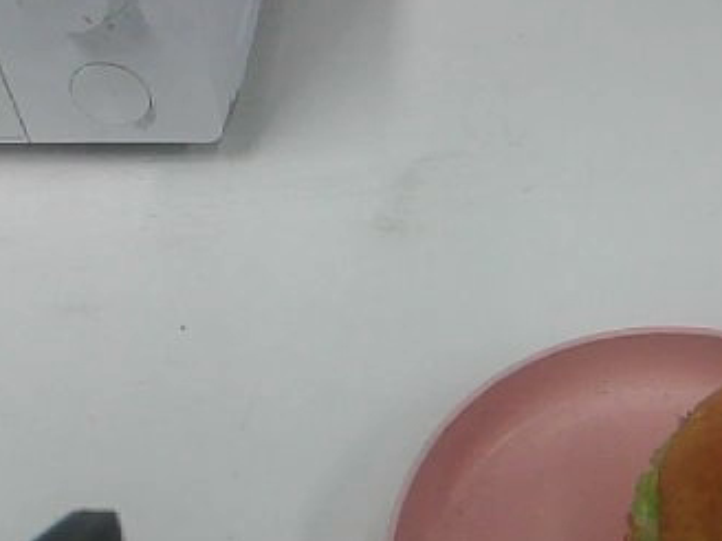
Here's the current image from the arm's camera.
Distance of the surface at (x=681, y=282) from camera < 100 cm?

Yep

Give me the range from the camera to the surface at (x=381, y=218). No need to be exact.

51 cm

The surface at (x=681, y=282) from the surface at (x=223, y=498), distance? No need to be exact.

21 cm

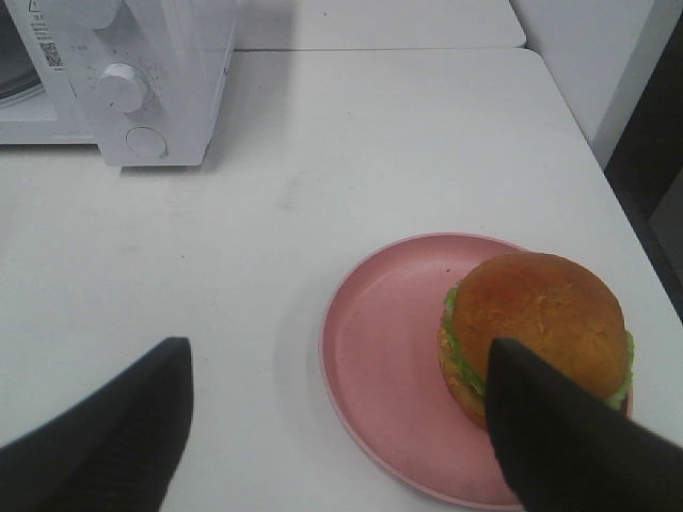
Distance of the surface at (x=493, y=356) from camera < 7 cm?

Nope

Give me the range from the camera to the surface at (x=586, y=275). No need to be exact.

31 cm

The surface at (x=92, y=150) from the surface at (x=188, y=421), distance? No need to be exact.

52 cm

